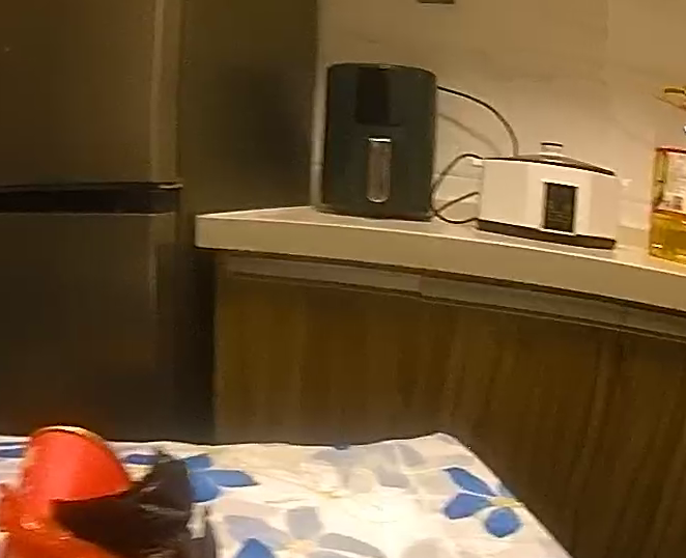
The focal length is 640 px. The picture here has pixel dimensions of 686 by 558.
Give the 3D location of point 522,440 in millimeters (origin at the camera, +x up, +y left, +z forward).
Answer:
(-224, -267, 890)

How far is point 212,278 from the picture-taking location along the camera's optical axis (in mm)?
1004

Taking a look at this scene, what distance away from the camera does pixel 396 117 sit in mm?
1211

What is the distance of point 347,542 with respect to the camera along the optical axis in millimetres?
386

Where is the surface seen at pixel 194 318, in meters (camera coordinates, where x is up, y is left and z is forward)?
(-0.059, 0.227, 0.965)

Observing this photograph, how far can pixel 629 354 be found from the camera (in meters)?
0.84

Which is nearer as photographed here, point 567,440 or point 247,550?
point 247,550

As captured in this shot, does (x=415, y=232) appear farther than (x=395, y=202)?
No

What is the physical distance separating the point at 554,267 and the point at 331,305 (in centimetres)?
32.8

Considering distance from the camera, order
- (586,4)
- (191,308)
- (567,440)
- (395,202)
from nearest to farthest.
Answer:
(567,440), (191,308), (395,202), (586,4)

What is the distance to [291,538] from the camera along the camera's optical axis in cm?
37.4

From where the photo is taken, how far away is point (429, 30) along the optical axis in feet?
4.53

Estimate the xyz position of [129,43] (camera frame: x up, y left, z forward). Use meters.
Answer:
(0.340, 0.282, 0.819)

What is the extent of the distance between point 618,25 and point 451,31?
1.254ft

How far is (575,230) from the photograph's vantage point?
1052 millimetres

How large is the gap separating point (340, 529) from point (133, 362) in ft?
1.89

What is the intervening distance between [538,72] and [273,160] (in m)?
0.62

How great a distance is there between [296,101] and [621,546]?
1.05 m

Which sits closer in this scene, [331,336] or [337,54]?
[331,336]

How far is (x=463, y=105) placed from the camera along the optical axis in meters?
1.37

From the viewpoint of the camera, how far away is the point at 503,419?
893 mm

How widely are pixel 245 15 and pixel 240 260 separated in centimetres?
44.9

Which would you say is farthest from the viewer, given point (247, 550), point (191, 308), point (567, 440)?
point (191, 308)
